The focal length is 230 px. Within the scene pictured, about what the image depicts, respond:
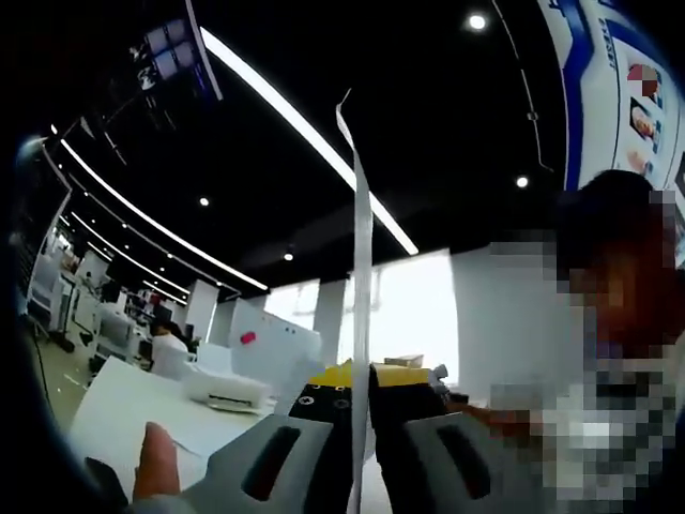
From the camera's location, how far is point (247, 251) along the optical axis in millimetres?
3966

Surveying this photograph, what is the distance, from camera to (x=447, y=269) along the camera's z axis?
2997 millimetres

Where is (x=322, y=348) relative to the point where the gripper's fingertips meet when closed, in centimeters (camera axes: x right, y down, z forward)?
(-63.7, 143.9, 338.9)

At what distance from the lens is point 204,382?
667 millimetres

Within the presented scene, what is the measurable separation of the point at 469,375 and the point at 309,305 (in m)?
3.10

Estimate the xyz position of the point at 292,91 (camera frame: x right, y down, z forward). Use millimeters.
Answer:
(-639, -1559, 1610)

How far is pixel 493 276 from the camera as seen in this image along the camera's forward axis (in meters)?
2.53

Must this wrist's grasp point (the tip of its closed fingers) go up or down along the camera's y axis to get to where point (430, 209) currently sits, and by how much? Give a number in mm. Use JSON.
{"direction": "up", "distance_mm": 693}

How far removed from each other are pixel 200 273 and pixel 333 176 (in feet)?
15.39

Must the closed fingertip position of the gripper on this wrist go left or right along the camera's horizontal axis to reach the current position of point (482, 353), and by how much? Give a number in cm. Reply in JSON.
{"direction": "right", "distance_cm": 138.6}

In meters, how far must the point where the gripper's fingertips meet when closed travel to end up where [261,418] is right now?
0.97

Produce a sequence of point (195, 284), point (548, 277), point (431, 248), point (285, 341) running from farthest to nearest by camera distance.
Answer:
point (195, 284)
point (431, 248)
point (548, 277)
point (285, 341)

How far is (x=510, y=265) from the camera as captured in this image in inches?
96.90

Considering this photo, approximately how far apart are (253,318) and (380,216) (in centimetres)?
166.3

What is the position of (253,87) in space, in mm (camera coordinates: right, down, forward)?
(-801, -1271, 1167)

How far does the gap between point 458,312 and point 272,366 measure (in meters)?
2.22

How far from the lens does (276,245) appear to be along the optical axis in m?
3.77

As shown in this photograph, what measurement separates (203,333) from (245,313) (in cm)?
509.0

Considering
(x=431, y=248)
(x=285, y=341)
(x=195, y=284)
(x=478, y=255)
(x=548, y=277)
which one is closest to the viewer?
(x=285, y=341)

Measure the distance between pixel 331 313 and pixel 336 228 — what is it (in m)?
1.48

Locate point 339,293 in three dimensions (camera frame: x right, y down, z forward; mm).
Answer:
(-376, 619, 3947)

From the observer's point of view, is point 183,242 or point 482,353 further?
point 183,242

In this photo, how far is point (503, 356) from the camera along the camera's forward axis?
1979 millimetres

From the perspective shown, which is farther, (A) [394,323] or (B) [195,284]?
(B) [195,284]

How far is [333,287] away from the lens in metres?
4.11

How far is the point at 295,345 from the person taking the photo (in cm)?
163.7
